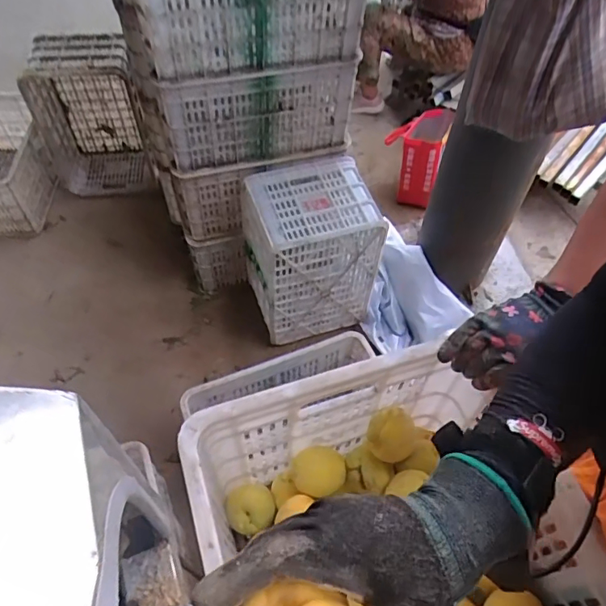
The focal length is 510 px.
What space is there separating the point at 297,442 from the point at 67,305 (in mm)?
1447

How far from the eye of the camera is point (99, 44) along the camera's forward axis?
6.068ft

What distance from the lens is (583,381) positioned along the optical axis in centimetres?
44.5

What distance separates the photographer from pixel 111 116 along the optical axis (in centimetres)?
227.3

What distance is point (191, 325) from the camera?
1.814 m

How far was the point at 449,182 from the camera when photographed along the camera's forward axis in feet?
4.863

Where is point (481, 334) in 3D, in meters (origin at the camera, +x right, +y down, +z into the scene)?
(0.192, 0.034, 0.545)

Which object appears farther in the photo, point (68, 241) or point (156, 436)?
point (68, 241)

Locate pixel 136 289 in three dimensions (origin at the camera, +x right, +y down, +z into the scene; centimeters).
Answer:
(-62.4, -4.9, 191.6)

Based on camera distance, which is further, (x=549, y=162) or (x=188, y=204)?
(x=549, y=162)

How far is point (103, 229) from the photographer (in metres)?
2.124

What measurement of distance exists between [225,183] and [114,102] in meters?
1.021

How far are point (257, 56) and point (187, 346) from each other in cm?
95.7

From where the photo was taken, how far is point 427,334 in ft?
5.900

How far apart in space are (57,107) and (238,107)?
1130mm

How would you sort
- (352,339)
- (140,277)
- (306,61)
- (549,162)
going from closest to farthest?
(306,61)
(352,339)
(140,277)
(549,162)

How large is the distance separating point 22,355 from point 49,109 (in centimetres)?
97.9

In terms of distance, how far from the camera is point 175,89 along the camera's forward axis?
1.246 meters

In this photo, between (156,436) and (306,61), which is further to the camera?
(156,436)

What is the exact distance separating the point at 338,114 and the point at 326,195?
256mm

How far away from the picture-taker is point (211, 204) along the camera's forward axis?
1.618 m

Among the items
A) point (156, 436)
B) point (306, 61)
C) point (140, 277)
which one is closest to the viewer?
point (306, 61)

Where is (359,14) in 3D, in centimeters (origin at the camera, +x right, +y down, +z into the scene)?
(14.6, -74.7, 132.3)
